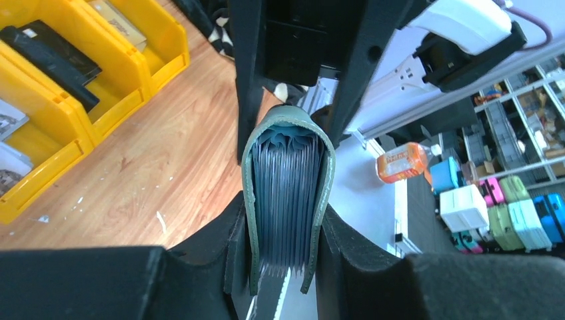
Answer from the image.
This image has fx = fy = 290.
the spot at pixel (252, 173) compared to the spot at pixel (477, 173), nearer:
The spot at pixel (252, 173)
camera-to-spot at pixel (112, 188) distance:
39.4 cm
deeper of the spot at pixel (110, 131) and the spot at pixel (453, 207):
The spot at pixel (453, 207)
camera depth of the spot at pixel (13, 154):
30.9 cm
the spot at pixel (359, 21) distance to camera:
14.6 cm
